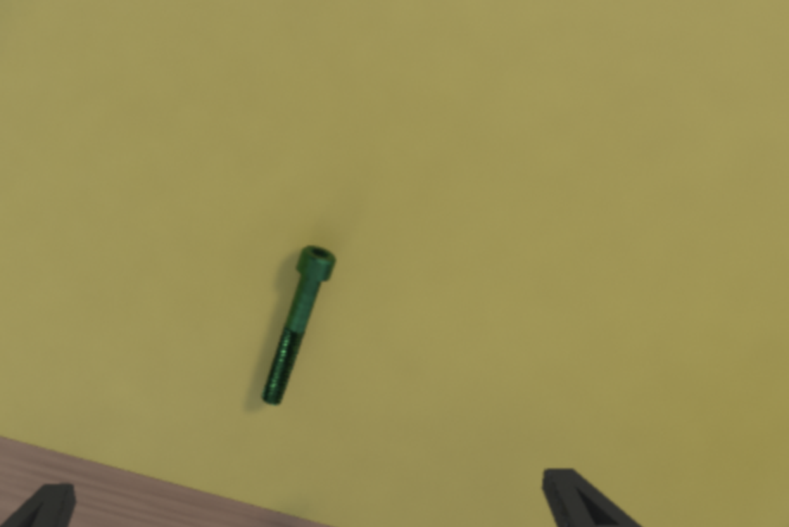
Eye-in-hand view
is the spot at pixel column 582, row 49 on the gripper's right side yes
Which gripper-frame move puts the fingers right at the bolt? left: 0.2 cm, up: 1.0 cm and forward: 4.3 cm
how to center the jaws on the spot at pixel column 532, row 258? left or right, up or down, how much right: 4.9 cm and up: 2.0 cm
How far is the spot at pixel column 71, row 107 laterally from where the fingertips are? left: 4.5 cm
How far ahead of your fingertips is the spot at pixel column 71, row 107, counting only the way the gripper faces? 4.8 cm
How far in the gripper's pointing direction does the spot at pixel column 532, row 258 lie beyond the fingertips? 5.0 cm
